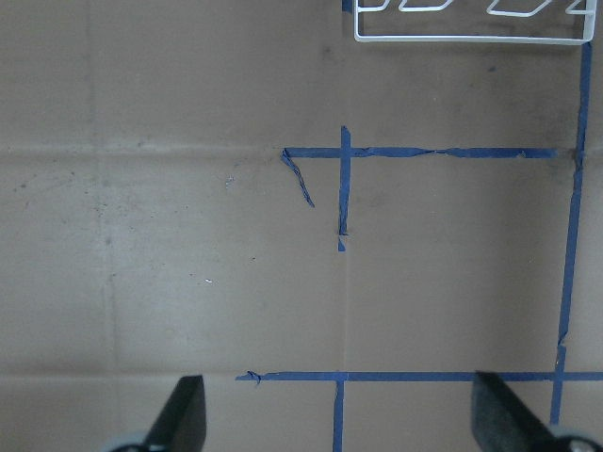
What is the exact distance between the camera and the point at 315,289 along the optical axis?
462mm

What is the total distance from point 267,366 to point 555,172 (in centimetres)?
36.2

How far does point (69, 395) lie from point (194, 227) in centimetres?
23.5

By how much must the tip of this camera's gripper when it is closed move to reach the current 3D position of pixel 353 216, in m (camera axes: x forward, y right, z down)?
(0.291, 0.040, -0.068)

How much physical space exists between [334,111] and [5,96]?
32.9 centimetres

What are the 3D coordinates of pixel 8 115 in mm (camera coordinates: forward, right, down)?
(436, -296, -111)

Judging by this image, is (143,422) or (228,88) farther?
(143,422)

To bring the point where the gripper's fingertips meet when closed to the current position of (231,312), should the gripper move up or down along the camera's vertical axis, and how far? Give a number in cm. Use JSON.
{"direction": "down", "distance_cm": 3.4}

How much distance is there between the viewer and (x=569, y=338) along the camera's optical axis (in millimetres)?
470

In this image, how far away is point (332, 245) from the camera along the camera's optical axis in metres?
0.456

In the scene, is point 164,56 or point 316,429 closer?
point 164,56

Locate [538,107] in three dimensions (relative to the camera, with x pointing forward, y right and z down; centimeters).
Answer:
(43.7, 23.5, -11.8)

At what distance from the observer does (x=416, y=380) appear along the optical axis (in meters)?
0.477

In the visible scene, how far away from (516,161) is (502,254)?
9.7 centimetres

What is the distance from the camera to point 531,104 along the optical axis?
43.7 centimetres

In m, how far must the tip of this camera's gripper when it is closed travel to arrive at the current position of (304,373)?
0.331

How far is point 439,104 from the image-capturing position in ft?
1.432

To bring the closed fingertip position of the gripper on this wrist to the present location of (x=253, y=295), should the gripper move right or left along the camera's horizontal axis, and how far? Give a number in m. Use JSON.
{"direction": "left", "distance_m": 0.064}

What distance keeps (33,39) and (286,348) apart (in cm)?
40.3

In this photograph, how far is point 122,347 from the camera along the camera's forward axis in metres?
0.470

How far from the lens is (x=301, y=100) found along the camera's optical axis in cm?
43.6

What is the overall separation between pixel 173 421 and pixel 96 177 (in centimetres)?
38.7

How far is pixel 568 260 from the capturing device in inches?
18.05

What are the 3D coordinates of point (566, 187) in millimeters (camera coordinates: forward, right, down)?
(448, 270, -39)
